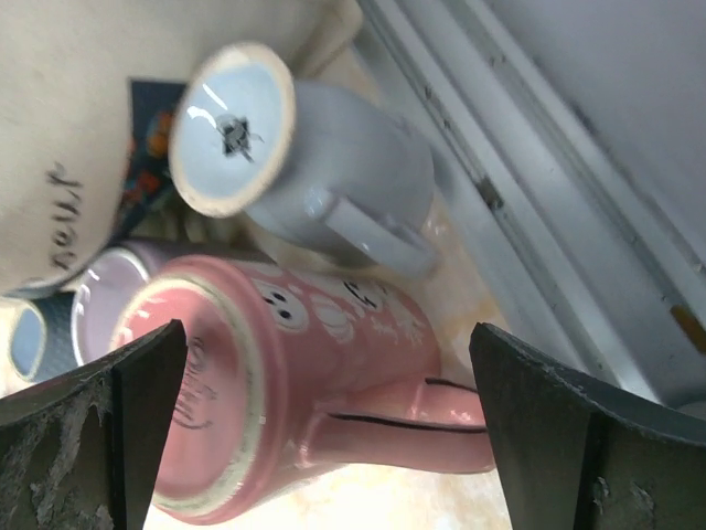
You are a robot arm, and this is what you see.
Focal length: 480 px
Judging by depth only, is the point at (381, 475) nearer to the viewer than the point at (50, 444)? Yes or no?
No.
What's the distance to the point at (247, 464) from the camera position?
Roughly 13.2 cm.
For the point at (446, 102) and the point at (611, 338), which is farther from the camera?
The point at (446, 102).
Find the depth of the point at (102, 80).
Roughly 16.4 cm.
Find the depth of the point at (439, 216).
Roughly 23.6 cm.
